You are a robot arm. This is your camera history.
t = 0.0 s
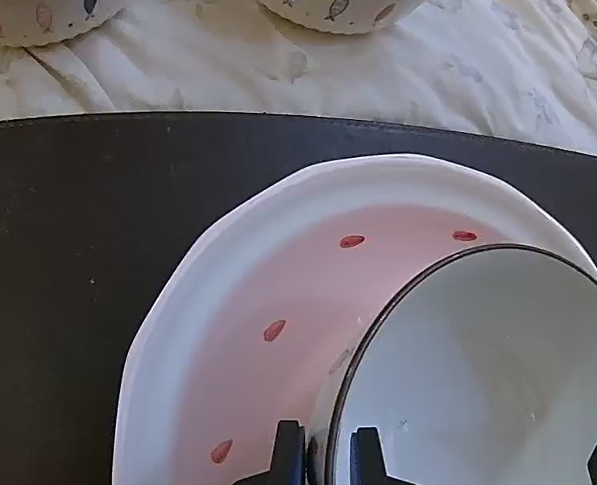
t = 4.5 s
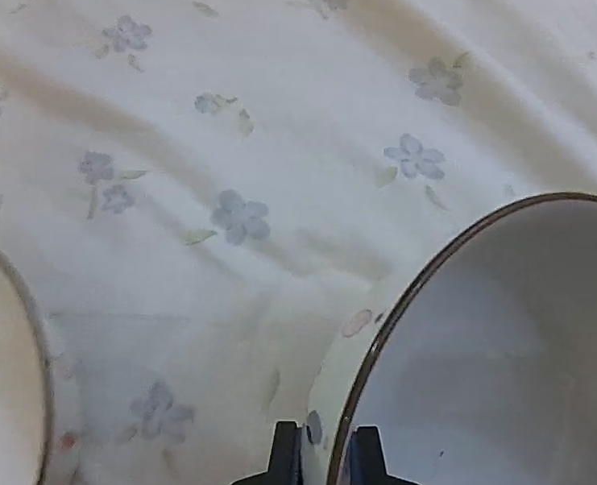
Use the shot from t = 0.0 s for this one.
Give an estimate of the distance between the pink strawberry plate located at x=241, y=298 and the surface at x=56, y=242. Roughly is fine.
3 in
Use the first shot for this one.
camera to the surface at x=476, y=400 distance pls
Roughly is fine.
6 in
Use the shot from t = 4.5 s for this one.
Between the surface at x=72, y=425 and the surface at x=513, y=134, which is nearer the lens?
the surface at x=72, y=425
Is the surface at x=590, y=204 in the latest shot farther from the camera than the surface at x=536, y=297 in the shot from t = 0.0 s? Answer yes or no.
no
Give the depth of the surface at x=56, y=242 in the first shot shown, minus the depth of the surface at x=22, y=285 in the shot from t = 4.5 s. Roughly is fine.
2 in
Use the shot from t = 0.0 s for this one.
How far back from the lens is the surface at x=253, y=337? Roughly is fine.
6 in
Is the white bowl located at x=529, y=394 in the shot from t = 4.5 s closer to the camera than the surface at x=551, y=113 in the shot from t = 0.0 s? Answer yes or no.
yes
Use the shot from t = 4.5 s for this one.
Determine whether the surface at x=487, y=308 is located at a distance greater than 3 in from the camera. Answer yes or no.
yes
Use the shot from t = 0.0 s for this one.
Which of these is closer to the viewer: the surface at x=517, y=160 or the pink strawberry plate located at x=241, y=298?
the pink strawberry plate located at x=241, y=298
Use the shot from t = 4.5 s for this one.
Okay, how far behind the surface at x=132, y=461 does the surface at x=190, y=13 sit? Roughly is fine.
2 in
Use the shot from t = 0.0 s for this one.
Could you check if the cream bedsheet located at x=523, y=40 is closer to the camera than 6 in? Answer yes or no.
no
